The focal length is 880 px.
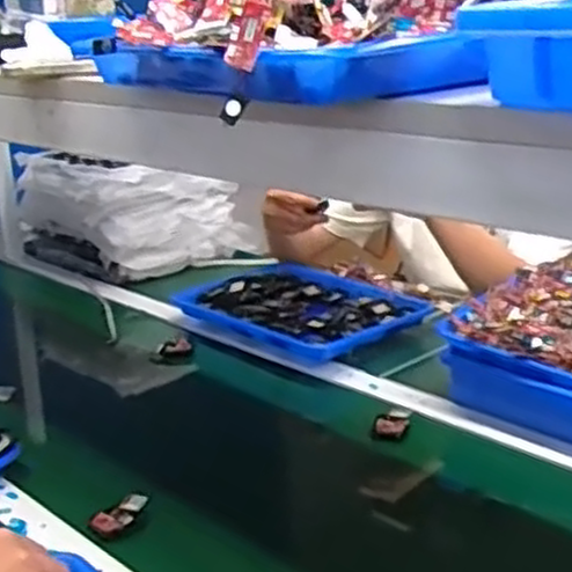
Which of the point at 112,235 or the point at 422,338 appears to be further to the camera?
the point at 112,235

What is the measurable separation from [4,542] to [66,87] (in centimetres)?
32.1

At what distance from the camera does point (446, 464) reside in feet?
3.507

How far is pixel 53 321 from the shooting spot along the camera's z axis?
1.635 meters

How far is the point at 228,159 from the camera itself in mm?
564

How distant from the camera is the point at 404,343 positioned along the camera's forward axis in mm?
1210

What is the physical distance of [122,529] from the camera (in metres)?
0.794

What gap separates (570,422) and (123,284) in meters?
0.786

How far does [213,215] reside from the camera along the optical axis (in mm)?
1503

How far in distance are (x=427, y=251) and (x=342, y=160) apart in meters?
0.964

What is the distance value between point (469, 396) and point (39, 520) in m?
0.471

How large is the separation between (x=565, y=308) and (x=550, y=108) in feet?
2.340

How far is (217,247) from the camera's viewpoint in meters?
1.532

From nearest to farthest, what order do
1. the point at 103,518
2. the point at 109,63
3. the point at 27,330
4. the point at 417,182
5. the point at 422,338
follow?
the point at 417,182 < the point at 109,63 < the point at 103,518 < the point at 422,338 < the point at 27,330

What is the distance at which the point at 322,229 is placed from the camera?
1.440 meters

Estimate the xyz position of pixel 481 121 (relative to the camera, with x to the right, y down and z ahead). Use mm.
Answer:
(87, -74, 395)

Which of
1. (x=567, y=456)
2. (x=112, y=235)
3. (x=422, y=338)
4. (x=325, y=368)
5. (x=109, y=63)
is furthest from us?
(x=112, y=235)

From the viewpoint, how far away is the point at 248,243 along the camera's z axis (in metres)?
1.588

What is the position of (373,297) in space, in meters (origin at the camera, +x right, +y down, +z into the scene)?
(0.124, 0.015, 1.255)

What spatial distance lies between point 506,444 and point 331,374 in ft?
0.745

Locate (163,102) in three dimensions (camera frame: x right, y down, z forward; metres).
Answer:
(-0.079, -0.118, 0.561)

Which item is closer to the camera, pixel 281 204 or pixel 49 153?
pixel 281 204

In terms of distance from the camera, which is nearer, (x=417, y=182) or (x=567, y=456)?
(x=417, y=182)
